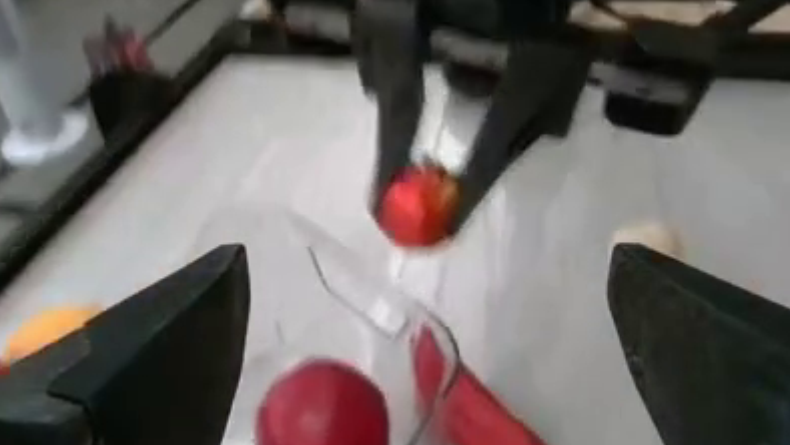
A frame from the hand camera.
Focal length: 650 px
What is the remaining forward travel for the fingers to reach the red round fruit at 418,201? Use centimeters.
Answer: Approximately 11.1 cm.
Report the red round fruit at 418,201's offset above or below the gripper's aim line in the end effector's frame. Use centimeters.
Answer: Down: 3.3 cm.
